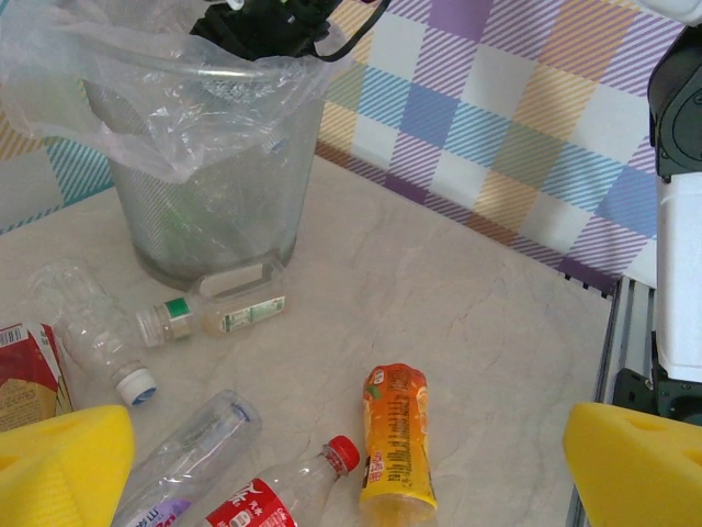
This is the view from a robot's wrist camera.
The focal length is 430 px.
- The orange bottle @ <395, 440>: which way does the red-capped bottle @ <286, 488> have to move to get there, right or left?
Options: right | left
- right
- Across the image, toward the orange bottle @ <395, 440>, which way does the small green-capped bottle @ <214, 318> need to go? Left or right?
Options: right | left
- right
- For the small green-capped bottle @ <214, 318> to reach the red-capped bottle @ <286, 488>, which vertical direction in the image does it need to move?
Options: down | up
- down
- Moving the orange bottle @ <395, 440> toward the small green-capped bottle @ <214, 318>: up or down, as seen in the picture?
Options: up | down
- up
